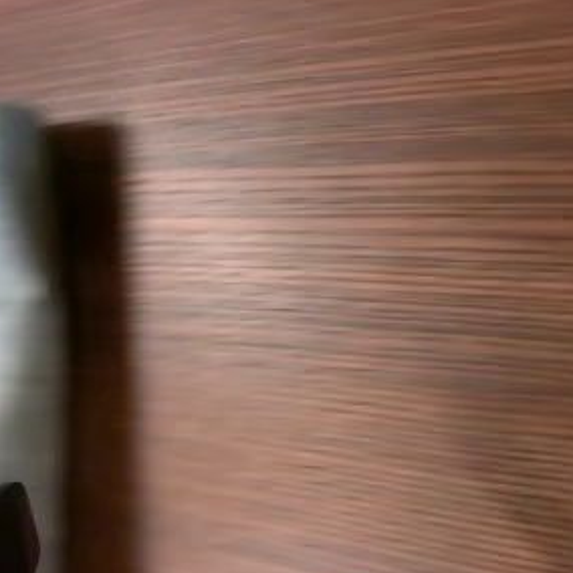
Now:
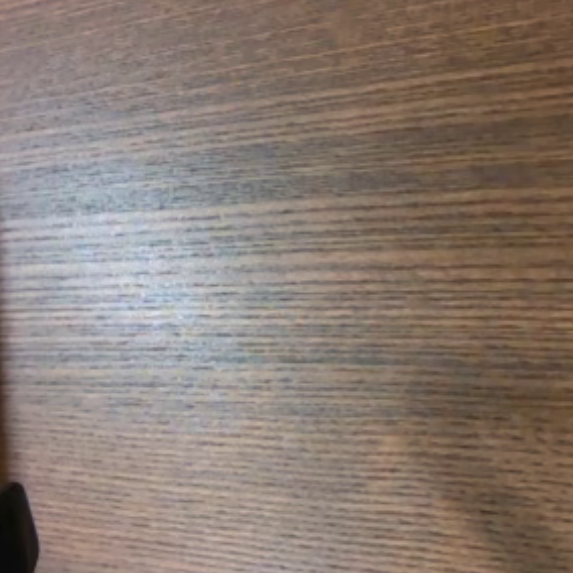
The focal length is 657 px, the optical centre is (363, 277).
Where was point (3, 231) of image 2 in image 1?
[136, 183]
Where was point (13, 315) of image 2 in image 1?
[143, 269]
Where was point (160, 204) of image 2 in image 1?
[292, 161]
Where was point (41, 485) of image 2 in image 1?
[163, 441]
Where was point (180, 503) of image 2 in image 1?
[301, 469]
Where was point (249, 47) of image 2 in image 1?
out of view
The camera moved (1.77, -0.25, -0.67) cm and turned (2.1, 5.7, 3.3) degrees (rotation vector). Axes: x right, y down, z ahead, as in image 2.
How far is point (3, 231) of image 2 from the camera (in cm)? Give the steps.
In image 1: (136, 183)
Lens distortion: small
With the camera's turn undone = (136, 183) rotated by (-2.1, -5.7, -3.3) degrees = (57, 220)
Shift in x = 57 - 3 = 54 px
Pixels from centre = 57 - 363 = -306 px
Depth = (focal length * move right - pixels from centre * move ahead) / shift = (657 * 1.77 - (-306) * (-0.67)) / 54 = (1162.89 - 205.02) / 54 = 957.87 / 54 = 17.7 cm
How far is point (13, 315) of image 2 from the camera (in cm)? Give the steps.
In image 1: (143, 269)
Lens distortion: small
With the camera's turn undone = (143, 269) rotated by (-2.1, -5.7, -3.3) degrees = (68, 308)
Shift in x = 68 - 13 = 55 px
Pixels from centre = 68 - 363 = -295 px
Depth = (focal length * move right - pixels from centre * move ahead) / shift = (657 * 1.77 - (-295) * (-0.67)) / 55 = (1162.89 - 197.65) / 55 = 965.24 / 55 = 17.5 cm
